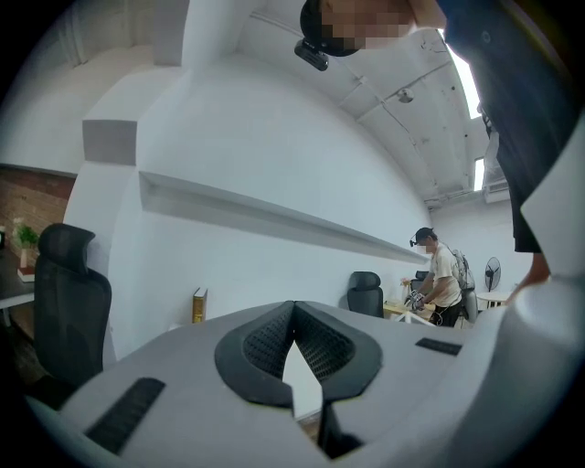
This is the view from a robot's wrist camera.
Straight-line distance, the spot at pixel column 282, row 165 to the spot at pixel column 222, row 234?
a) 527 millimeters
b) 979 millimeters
a
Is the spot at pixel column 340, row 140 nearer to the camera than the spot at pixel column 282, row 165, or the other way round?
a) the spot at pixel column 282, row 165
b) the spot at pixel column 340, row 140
a
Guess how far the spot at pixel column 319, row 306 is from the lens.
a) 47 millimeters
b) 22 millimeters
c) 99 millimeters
c
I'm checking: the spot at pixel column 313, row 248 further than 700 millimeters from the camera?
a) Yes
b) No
a
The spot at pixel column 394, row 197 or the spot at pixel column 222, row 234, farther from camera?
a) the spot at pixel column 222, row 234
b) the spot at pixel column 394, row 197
b
